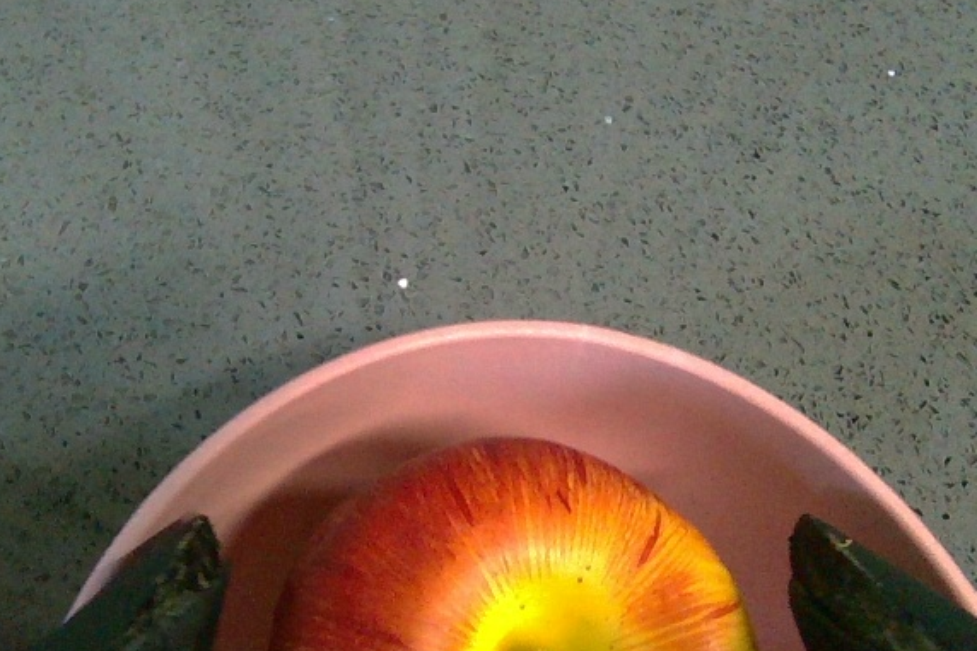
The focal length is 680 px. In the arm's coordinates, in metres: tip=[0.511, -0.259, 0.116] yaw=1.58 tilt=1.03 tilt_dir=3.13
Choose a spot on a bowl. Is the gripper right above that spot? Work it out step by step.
Bowl: pixel (569, 381)
Going straight down, the gripper lands at: (490, 525)
Gap right in the image ≈ 0.014 m
Gap up in the image ≈ 0.026 m
Image right, in the arm's axes = (cos(yaw), sin(yaw)) = (cos(1.58), sin(1.58)) = (-0.009, 1.000)
Image up, in the arm's axes = (-sin(yaw), cos(yaw)) = (-1.000, -0.009)
Move = gap right · image right + gap up · image up = 0.014 · (-0.009, 1.000) + 0.026 · (-1.000, -0.009) = (-0.026, 0.014) m
New position = tip + move = (0.511, -0.259) + (-0.026, 0.014) = (0.485, -0.245) m
Distance to move = √((-0.026)² + 0.014²) = 0.030 m
Lined up (within 0.02 m)? 0.030 ≥ 0.02, so no
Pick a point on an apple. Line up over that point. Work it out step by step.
Apple: pixel (514, 622)
Going straight down, the gripper lands at: (490, 525)
Gap right in the image ≈ 0.001 m
Gap up in the image ≈ -0.016 m
Image right, in the arm's axes = (cos(yaw), sin(yaw)) = (cos(1.58), sin(1.58)) = (-0.009, 1.000)
Image up, in the arm's axes = (-sin(yaw), cos(yaw)) = (-1.000, -0.009)
Move = gap right · image right + gap up · image up = 0.001 · (-0.009, 1.000) + (-0.016) · (-1.000, -0.009) = (0.016, 0.001) m
New position = tip + move = (0.511, -0.259) + (0.016, 0.001) = (0.527, -0.258) m
Distance to move = √(0.016² + 0.001²) = 0.016 m
Already lined up (within 0.02 m)? 0.016 < 0.02, so yes
